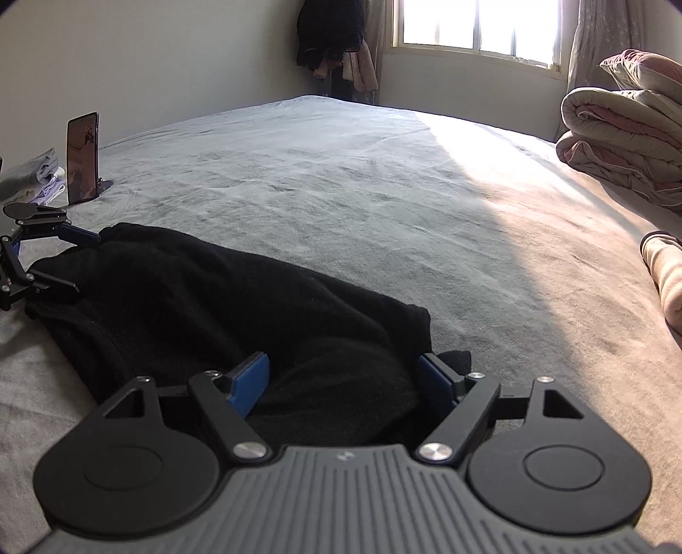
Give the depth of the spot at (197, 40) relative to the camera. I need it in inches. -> Approx. 56.2 inches
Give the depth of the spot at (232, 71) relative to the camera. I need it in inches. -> Approx. 69.5 inches
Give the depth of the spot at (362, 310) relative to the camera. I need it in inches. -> Approx. 6.1 inches
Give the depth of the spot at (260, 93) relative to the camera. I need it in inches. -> Approx. 80.6 inches
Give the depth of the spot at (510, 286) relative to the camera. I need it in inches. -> Approx. 9.0 inches
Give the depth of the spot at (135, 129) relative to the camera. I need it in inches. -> Approx. 55.4 inches
